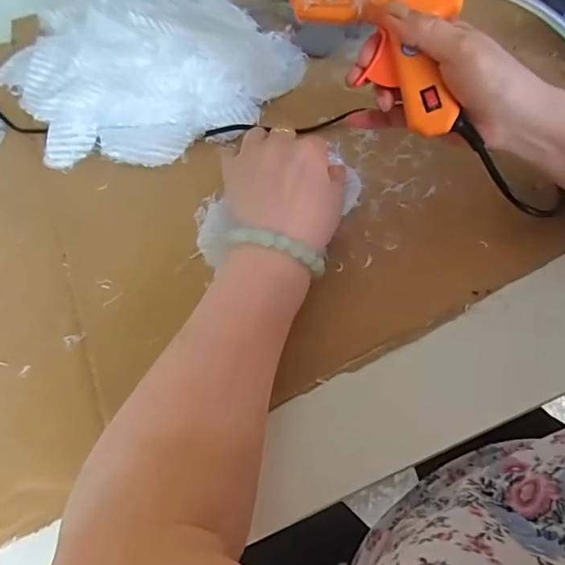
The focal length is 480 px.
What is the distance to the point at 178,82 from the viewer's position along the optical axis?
410mm

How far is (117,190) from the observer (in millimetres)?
416

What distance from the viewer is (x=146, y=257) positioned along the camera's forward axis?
37.9 cm

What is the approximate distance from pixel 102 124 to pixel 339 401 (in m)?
0.312

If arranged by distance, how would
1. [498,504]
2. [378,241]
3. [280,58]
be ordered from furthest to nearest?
[280,58], [378,241], [498,504]

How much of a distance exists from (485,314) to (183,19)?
0.375 metres

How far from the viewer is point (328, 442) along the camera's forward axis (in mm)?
347

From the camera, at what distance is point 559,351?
0.314 metres

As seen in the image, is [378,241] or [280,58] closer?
[378,241]

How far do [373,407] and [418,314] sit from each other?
0.076m

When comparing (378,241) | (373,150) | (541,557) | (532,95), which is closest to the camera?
(541,557)

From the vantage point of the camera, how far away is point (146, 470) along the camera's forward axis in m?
0.205

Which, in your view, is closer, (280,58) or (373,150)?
(373,150)

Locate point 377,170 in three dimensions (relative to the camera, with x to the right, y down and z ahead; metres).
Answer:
(0.082, -0.096, 0.392)

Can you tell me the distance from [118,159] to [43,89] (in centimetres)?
9.8

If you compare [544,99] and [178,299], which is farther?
[178,299]

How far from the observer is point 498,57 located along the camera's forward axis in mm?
273

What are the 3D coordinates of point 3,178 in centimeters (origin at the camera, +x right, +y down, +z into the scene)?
(-24.9, -9.6, 44.6)

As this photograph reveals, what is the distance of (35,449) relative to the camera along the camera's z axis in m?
0.318

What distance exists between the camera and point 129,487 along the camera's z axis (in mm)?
198

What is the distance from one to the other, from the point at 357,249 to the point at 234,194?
0.332 feet

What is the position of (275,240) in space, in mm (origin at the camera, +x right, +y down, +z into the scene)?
(-3, -27, 294)

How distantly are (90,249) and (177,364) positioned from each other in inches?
7.49
